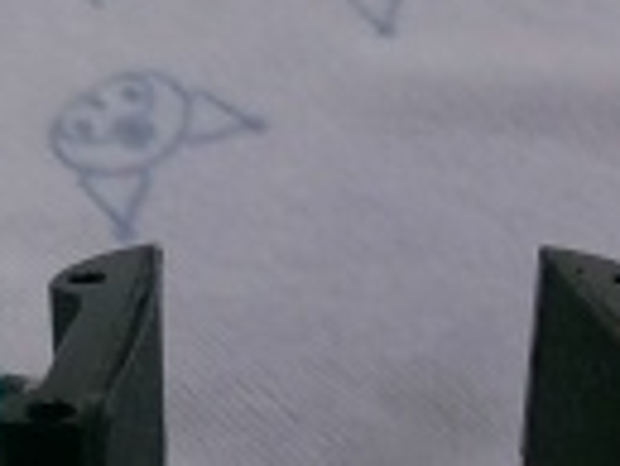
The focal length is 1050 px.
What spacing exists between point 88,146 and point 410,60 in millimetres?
53

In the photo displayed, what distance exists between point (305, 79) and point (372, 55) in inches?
0.48

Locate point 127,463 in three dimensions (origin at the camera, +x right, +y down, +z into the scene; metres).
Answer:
(-0.014, 0.018, 0.079)

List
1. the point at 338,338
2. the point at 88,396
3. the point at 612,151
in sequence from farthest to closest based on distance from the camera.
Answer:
the point at 612,151
the point at 338,338
the point at 88,396

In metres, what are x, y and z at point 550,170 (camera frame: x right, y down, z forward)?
(0.036, -0.009, 0.159)

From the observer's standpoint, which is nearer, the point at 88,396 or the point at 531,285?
the point at 88,396

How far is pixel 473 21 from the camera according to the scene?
17.6 centimetres

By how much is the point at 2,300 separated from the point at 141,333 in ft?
0.204

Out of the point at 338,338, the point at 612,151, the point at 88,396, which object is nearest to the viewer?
the point at 88,396

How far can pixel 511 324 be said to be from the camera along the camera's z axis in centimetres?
14.4

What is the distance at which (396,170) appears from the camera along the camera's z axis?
15.8cm

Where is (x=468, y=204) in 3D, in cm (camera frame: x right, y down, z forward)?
(2.3, -0.4, 15.5)

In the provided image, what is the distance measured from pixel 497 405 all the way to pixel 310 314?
0.028 m

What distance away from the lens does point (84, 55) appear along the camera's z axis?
168 millimetres

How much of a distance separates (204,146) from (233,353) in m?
0.036

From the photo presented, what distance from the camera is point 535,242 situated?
15.2cm

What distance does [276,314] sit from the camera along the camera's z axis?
143 mm

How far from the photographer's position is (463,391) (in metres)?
0.137

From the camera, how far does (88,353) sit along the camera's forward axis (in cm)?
8.0

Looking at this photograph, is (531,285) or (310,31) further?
(310,31)

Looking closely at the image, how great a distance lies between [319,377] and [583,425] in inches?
2.05

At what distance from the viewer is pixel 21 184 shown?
0.153m
